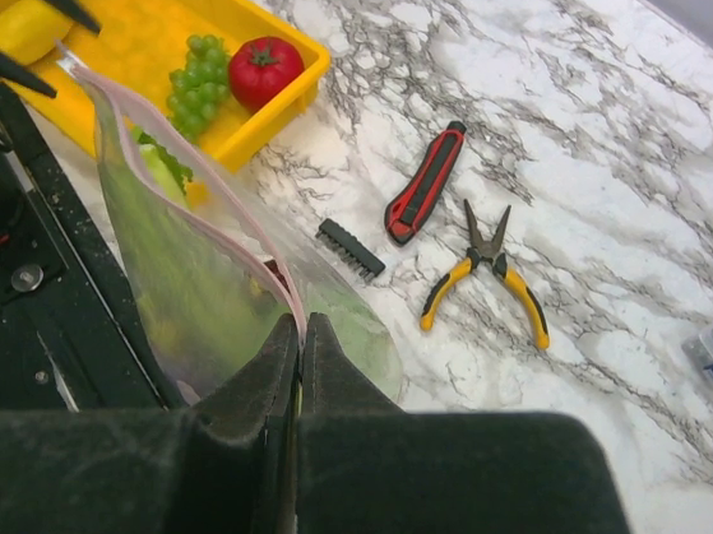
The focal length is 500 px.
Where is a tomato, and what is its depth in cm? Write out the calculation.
Position in the image: (265, 64)
Opposite edges: (232, 92), (290, 44)
Span in the image = √((290 − 232)² + (92 − 44)²) = 75 px
True span ≈ 7.8 cm
Distance from the camera = focal length × true span ÷ span in the image = 500 × 7.8 ÷ 75 = 52.0 cm
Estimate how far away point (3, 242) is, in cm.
50.0
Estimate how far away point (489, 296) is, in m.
0.476
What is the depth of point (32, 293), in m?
0.482
